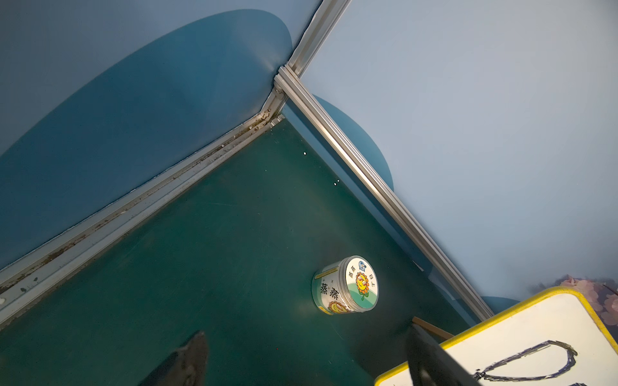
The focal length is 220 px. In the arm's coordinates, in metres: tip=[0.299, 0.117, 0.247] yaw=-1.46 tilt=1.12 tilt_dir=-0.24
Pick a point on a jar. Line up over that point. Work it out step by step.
Jar: pixel (346, 285)
Where the gripper would land: (190, 341)
Error right in the image: about 0.185 m
Error up in the image: about 0.069 m
Image right, in the arm's axes = (cos(yaw), sin(yaw)) = (cos(-1.46), sin(-1.46)) = (0.111, -0.994)
Image up, in the arm's axes = (-sin(yaw), cos(yaw)) = (0.994, 0.111)
Move = error right * image right + error up * image up = 0.185 * (0.111, -0.994) + 0.069 * (0.994, 0.111) = (0.089, -0.176) m
Target = tip + move = (0.299, 0.117) + (0.089, -0.176) = (0.388, -0.059) m
Length of the move = sqrt(0.089^2 + (-0.176)^2) = 0.197 m
Lined up before the move (within 0.02 m)? 0.197 >= 0.02, so no
